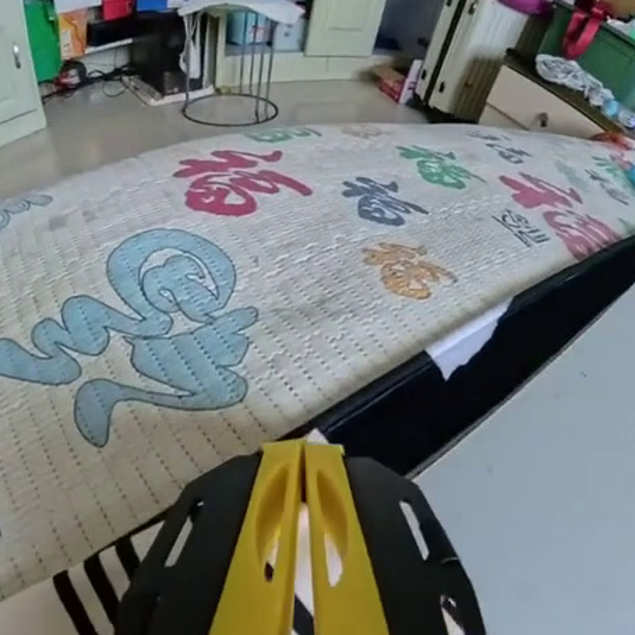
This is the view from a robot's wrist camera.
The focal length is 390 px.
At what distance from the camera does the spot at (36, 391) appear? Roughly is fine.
From where the picture was taken, the spot at (36, 391) is about 25 cm away.

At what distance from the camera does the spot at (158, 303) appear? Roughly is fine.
From where the picture was taken, the spot at (158, 303) is about 32 cm away.

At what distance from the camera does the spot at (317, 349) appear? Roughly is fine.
From where the picture was taken, the spot at (317, 349) is about 31 cm away.

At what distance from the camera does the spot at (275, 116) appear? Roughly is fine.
From where the picture was taken, the spot at (275, 116) is about 224 cm away.

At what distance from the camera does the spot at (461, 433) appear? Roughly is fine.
From where the picture was taken, the spot at (461, 433) is about 28 cm away.

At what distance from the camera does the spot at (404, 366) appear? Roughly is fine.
From where the picture was taken, the spot at (404, 366) is about 31 cm away.

